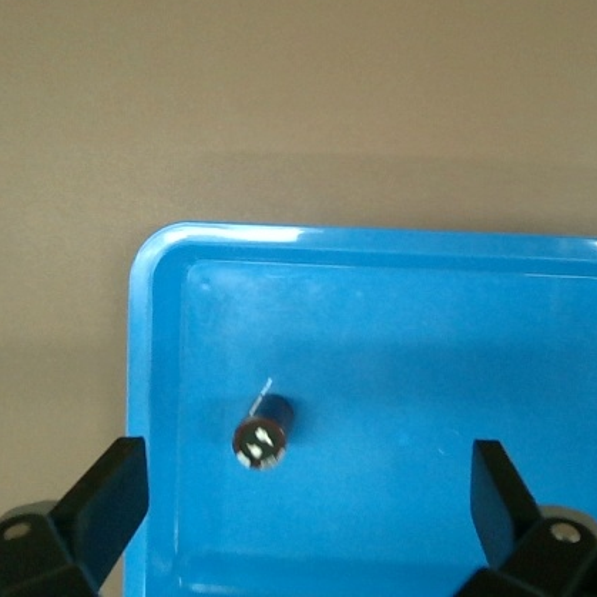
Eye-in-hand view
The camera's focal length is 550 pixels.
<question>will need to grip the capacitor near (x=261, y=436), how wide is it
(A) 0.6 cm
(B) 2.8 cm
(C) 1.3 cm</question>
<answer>B</answer>
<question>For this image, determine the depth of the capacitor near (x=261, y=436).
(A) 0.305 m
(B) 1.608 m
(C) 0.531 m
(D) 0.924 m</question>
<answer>A</answer>
